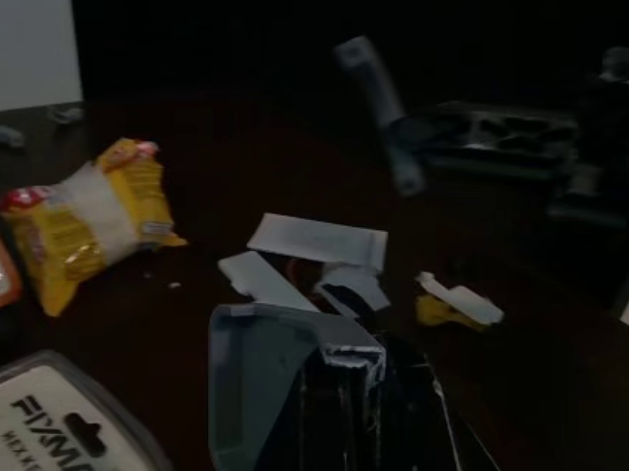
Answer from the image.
depth from camera for the surface at (388, 401)
[a] 4 cm
[b] 9 cm
[c] 17 cm
-> b
What's the depth of the surface at (394, 287) in this frame?
[a] 38 cm
[b] 53 cm
[c] 27 cm
[d] 19 cm
-> a
How far is the surface at (439, 280) from where the picture was taken?
[a] 39 cm
[b] 74 cm
-> a
Q: distance between the white FIXMAN label box near (63, 459) and the surface at (394, 287)?
[a] 13 cm
[b] 22 cm
[c] 4 cm
[d] 7 cm
-> b
Distance of the white FIXMAN label box near (63, 459) from the lens?
[a] 11 cm
[b] 24 cm
[c] 16 cm
[d] 8 cm
-> b
Which is closest to the camera between the surface at (191, 214) and the surface at (37, 228)?
[a] the surface at (191, 214)
[b] the surface at (37, 228)
-> b
